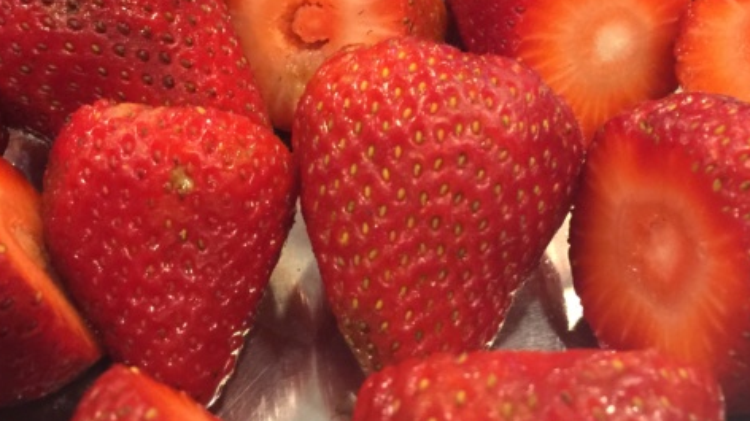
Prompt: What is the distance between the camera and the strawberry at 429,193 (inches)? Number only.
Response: 8.3

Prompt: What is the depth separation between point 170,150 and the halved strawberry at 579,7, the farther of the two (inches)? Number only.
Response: 1.3

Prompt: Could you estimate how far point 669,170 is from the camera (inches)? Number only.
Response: 8.4

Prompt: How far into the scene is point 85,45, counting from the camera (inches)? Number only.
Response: 9.0

